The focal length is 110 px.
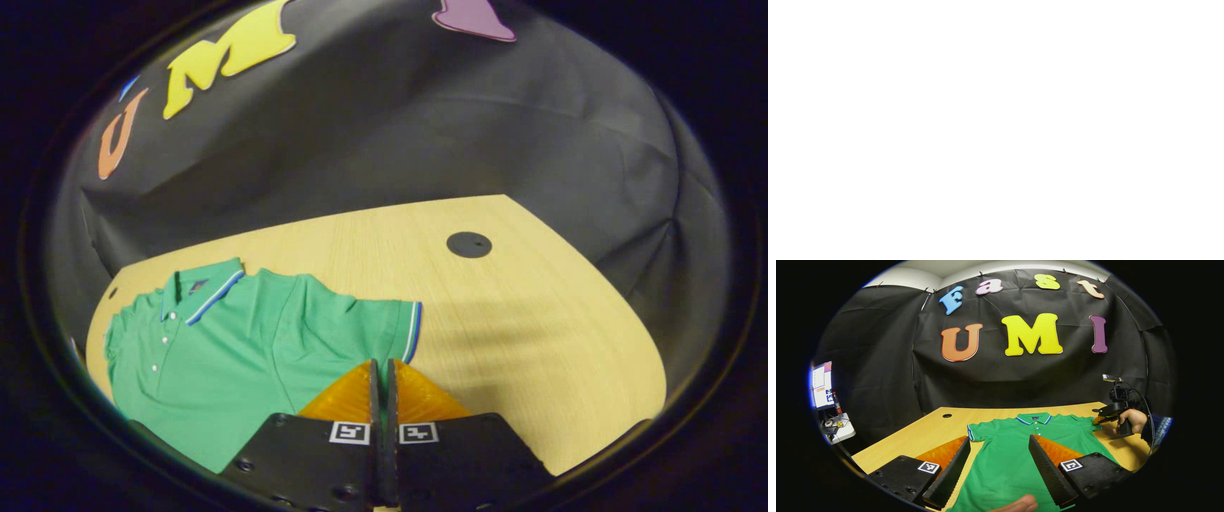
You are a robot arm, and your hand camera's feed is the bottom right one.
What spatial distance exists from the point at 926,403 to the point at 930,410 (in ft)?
0.262

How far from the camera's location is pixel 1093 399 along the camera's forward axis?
1.926 ft

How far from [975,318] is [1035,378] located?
0.594 metres

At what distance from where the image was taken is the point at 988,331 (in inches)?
23.89

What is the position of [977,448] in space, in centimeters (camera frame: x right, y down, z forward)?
(-6.9, 21.5, 29.7)

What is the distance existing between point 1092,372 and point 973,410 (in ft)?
2.601

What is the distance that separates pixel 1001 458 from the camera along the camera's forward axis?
25.2 cm

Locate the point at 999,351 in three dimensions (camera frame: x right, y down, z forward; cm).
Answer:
(-0.3, -23.3, 62.1)

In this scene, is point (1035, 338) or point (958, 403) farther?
point (958, 403)

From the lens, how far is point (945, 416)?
1.739 feet

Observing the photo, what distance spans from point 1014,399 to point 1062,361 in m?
0.387

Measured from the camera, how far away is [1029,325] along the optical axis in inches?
21.46

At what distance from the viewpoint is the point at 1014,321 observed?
0.556 m

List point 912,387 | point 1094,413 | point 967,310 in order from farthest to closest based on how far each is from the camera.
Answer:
point 912,387
point 967,310
point 1094,413

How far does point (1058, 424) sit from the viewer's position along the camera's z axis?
368 millimetres

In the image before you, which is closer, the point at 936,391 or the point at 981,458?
the point at 981,458

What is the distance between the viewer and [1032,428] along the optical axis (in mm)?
384

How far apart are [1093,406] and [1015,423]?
0.540 metres

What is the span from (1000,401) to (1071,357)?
1.761 ft

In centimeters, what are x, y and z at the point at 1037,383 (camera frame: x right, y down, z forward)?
(22.3, -2.8, 62.6)

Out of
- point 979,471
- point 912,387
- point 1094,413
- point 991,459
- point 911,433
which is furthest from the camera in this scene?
point 912,387

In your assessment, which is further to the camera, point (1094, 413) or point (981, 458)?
point (1094, 413)

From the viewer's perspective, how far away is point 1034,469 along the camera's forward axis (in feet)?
0.647
